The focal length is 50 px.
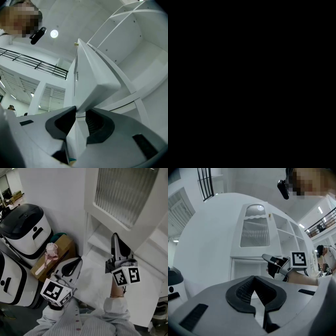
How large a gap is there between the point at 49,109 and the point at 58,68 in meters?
4.405

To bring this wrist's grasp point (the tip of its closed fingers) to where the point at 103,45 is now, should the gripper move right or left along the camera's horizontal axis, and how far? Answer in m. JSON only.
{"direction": "right", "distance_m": 0.134}

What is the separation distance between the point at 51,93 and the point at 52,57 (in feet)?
8.480

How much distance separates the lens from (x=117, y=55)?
305 millimetres

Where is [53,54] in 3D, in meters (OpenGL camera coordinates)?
(-2.139, 2.076, -2.777)

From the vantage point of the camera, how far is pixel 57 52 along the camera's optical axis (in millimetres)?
2836

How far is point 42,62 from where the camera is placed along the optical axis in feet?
6.445

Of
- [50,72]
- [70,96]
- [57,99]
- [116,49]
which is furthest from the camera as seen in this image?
[57,99]

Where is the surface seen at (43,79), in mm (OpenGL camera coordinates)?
(-1440, 167, -1436)

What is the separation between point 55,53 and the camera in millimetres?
2787

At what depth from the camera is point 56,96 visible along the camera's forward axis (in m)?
2.424

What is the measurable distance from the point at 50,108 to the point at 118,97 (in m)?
5.585

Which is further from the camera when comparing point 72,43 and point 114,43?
point 72,43

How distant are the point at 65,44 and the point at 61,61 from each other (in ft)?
4.142

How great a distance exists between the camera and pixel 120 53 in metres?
0.290

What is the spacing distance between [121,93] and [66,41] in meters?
4.014

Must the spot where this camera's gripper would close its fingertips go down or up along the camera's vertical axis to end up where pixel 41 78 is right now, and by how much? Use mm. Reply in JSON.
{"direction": "up", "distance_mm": 230}

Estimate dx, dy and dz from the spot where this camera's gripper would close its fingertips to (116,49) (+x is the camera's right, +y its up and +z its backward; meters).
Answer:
(0.235, 0.288, -0.161)

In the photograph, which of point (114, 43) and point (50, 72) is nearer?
point (114, 43)

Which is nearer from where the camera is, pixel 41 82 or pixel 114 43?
pixel 114 43

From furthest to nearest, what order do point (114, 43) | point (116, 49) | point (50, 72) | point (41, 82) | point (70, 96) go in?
1. point (50, 72)
2. point (41, 82)
3. point (70, 96)
4. point (116, 49)
5. point (114, 43)

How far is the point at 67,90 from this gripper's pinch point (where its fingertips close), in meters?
1.533

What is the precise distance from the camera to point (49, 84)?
1548mm

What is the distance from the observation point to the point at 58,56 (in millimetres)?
2940

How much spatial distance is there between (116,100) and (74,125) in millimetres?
300

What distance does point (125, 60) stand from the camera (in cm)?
31.2

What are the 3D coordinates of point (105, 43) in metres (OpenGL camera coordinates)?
(0.136, 0.248, -0.244)
